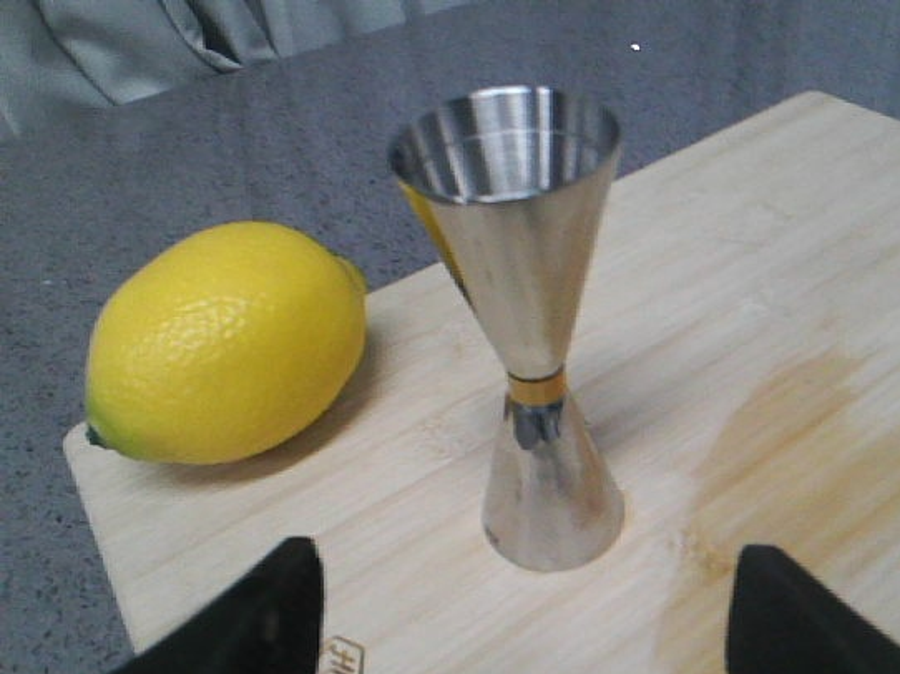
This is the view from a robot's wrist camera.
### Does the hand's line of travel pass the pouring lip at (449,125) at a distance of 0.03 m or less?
no

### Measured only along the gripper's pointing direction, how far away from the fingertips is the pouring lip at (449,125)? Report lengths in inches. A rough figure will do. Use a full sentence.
The along-axis distance from the fingertips to the pouring lip at (449,125) works out to 3 in.

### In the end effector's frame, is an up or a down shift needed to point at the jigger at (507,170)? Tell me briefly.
It's up.

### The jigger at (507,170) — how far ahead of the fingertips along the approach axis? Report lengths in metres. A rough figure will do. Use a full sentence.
Moving straight along its axis, the tool tip reaches the level of the jigger at (507,170) after 0.08 m.

